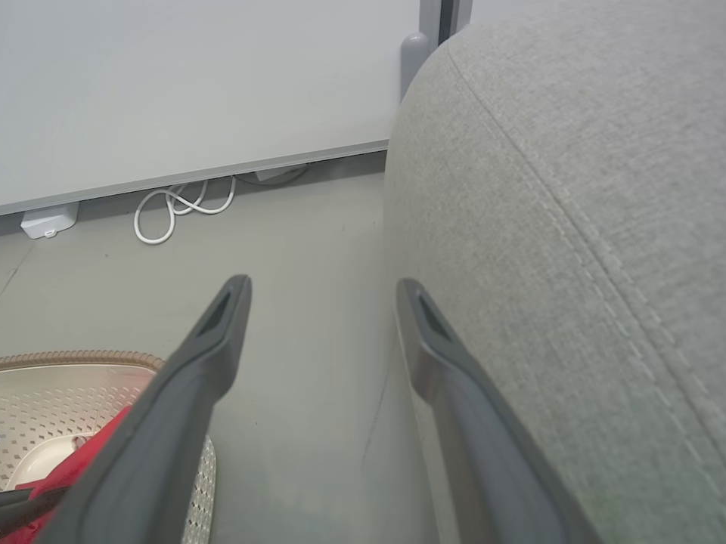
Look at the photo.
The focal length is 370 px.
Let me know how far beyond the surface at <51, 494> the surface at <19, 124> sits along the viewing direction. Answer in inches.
9.8 in.
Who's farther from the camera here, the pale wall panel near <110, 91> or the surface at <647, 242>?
The pale wall panel near <110, 91>.
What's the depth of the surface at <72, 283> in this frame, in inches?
22.4 in.
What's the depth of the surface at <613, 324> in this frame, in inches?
4.4 in.
